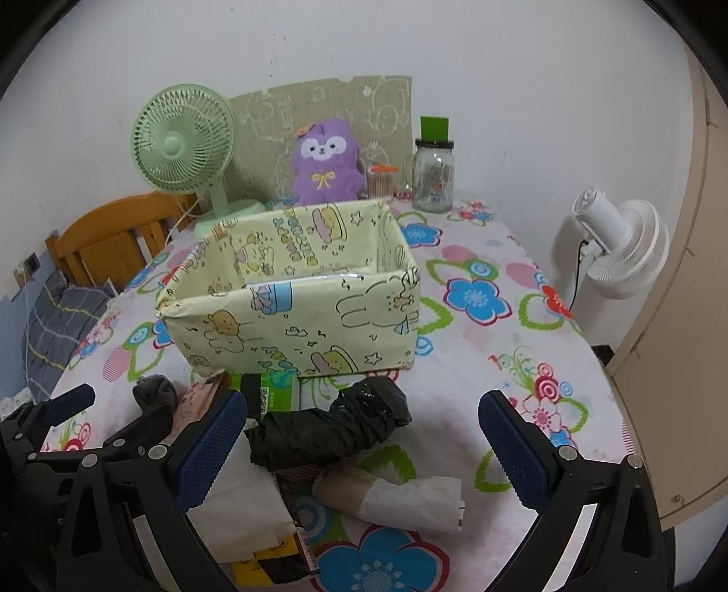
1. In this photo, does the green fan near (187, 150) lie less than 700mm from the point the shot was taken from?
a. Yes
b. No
a
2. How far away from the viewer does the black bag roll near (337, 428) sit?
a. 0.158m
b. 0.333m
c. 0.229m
a
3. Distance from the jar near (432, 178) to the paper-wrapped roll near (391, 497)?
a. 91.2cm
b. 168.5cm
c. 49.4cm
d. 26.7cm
c
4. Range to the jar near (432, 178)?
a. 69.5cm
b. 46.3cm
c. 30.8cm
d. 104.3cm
b
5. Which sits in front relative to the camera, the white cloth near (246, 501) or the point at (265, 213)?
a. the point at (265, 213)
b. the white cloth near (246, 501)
b
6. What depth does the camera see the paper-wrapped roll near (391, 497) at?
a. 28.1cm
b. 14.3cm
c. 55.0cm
b
